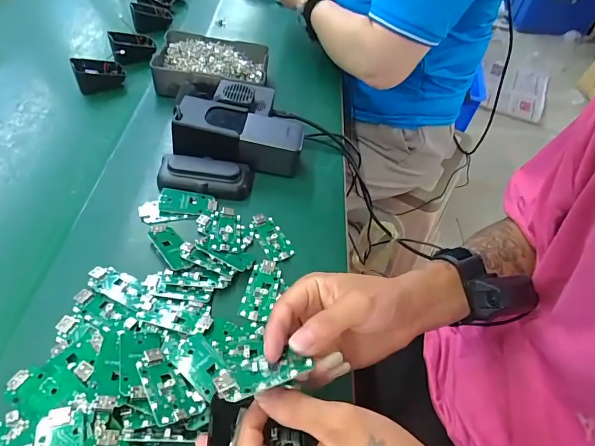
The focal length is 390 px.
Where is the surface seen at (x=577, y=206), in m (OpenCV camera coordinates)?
(0.213, -0.013, 0.294)

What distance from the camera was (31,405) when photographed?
11.24 inches

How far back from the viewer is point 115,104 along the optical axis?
1.843 ft

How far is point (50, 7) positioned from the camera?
2.927ft

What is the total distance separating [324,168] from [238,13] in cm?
47.2

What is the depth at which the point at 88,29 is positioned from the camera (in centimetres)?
67.8

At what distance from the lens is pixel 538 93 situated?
2.058 metres

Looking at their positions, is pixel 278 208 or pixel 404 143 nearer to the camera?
pixel 278 208

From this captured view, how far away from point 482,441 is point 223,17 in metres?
0.779

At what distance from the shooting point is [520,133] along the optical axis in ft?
6.113

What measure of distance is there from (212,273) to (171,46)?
0.394 meters

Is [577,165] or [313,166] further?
[313,166]

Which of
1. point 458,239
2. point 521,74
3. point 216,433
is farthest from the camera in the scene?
point 521,74

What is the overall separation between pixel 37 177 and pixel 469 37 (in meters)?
0.681

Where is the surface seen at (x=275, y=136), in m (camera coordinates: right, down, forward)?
(-0.026, -0.103, 0.461)

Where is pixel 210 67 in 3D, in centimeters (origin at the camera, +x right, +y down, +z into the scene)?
(-12.7, -22.9, 56.7)

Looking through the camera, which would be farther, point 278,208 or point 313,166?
point 313,166

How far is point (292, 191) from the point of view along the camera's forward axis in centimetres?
48.2

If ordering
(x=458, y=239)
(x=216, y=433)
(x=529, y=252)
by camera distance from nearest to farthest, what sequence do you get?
(x=216, y=433) < (x=529, y=252) < (x=458, y=239)

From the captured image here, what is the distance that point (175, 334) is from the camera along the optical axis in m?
0.341

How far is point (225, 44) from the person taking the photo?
0.607 m

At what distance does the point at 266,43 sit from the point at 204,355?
0.667 m

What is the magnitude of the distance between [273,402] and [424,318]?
14.8cm
